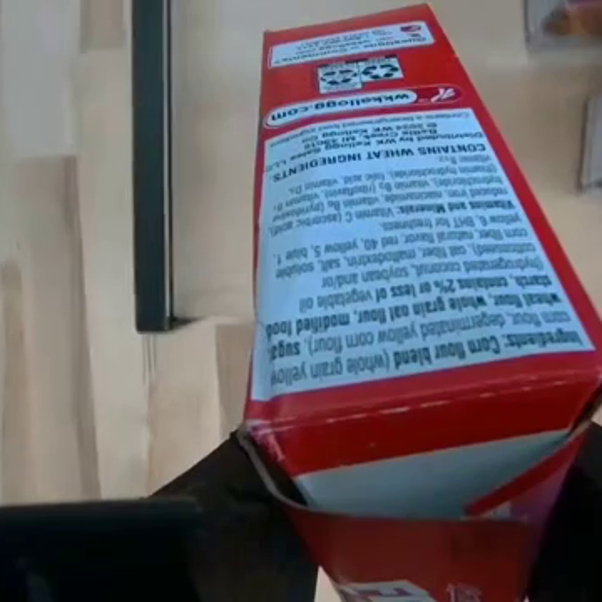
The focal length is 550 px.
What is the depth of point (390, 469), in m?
0.061
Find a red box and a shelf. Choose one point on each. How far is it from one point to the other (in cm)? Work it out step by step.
Red box: pixel (420, 301), depth ~ 6.5 cm
Shelf: pixel (211, 169), depth ~ 22.7 cm
Offset across the image ~ 8.9 cm
Depth offset = 22.7 - 6.5 = 16.2 cm
Distance = sqrt(offset across the image**2 + depth offset**2) = sqrt(8.9**2 + 16.2**2) = 18.5 cm
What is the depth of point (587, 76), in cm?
22.8
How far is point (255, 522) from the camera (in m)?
0.049
